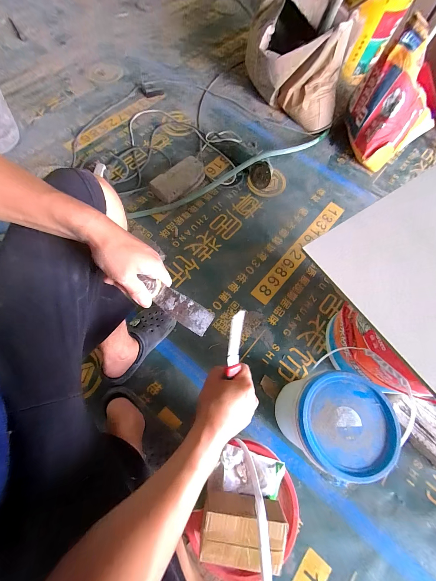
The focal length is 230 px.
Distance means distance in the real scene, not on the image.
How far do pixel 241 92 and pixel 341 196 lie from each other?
733 millimetres

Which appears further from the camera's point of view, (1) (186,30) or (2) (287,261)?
(1) (186,30)

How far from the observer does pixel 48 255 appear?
1.012ft

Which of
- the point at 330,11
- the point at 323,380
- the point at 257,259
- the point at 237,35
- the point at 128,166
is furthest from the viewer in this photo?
the point at 237,35

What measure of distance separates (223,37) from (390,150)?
44.33 inches

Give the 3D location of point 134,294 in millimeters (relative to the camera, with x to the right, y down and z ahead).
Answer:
(-116, 8, 307)

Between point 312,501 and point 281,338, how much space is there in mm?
427

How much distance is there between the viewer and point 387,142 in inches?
38.43

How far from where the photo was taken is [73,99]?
3.653 ft

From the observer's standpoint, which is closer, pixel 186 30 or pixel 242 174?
pixel 242 174

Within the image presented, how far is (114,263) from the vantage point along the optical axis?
27.5 cm

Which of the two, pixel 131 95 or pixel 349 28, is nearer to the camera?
pixel 349 28

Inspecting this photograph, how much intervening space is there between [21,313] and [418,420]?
0.93 metres

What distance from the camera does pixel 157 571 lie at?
0.20 metres

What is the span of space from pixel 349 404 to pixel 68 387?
53.2 centimetres

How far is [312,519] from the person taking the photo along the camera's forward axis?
1.710ft

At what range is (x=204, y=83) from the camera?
121.2 centimetres

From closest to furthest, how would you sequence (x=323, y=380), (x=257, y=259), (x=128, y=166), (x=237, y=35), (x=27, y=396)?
(x=27, y=396), (x=323, y=380), (x=257, y=259), (x=128, y=166), (x=237, y=35)

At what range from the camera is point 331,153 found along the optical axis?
3.601 feet

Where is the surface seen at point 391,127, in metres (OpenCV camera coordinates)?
(0.658, -0.607, 0.953)

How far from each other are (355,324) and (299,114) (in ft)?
3.35

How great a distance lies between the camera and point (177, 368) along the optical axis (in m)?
0.65

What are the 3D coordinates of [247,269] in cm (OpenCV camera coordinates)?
(10.1, -6.5, 81.3)
